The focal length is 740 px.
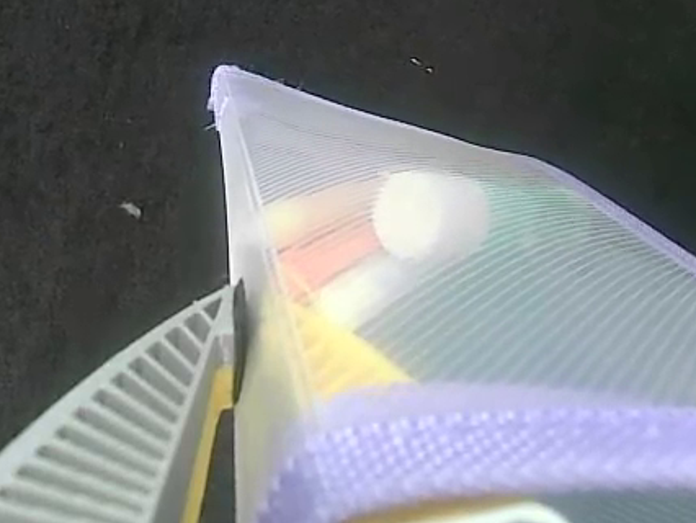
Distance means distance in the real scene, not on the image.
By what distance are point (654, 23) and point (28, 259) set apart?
252 mm

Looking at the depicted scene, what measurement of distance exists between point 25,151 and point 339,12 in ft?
0.408

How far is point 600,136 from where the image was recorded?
0.952ft

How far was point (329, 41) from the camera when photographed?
10.65 inches

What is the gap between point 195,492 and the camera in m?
0.098

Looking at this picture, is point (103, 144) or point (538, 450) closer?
point (538, 450)

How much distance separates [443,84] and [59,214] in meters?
0.150

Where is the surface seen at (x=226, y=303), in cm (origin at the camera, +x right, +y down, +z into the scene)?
(-2.1, 0.7, 12.7)

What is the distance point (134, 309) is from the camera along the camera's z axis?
27.3 centimetres

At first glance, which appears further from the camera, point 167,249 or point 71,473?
point 167,249

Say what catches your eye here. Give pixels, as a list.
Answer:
- pouch [551, 308]

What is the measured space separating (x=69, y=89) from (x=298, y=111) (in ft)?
0.271

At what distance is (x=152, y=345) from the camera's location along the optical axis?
112 millimetres

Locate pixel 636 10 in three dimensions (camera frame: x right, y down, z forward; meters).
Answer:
(0.111, -0.097, 0.286)

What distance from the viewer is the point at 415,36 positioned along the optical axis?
275 mm

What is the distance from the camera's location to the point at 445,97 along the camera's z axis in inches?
11.00

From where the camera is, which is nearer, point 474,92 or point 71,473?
point 71,473

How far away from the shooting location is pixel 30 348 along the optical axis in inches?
10.61
